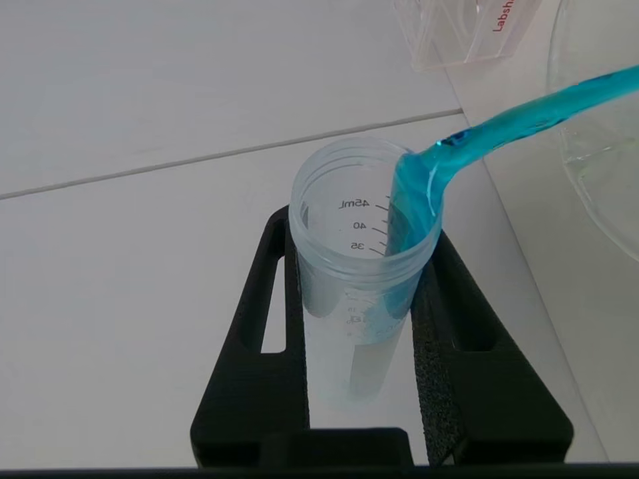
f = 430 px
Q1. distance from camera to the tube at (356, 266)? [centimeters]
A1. 9.3 centimeters

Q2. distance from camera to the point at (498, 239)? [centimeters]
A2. 37.3 centimeters

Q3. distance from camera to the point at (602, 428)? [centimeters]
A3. 32.0 centimeters

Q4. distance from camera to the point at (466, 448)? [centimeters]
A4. 6.5 centimeters

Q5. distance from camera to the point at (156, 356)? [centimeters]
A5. 34.2 centimeters

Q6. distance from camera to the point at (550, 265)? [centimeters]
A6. 36.2 centimeters

